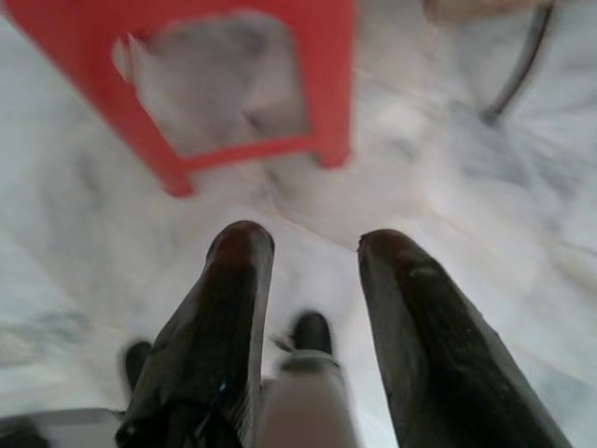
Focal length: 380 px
Give the depth of the spot at pixel column 417, row 218 relative to the camera.
a. 64.5 cm
b. 115.2 cm
Answer: a
How far back from the lens is the spot at pixel column 537, row 140?
a. 115.8 cm
b. 66.0 cm
Answer: b
Could you work out the distance between the spot at pixel column 537, row 140 and the spot at pixel column 434, row 91?
a. 33.2 cm
b. 20.4 cm
Answer: b
Depth estimate for the spot at pixel column 434, row 91, please.
a. 18.5 cm
b. 68.1 cm
c. 44.1 cm
d. 28.5 cm
Answer: b
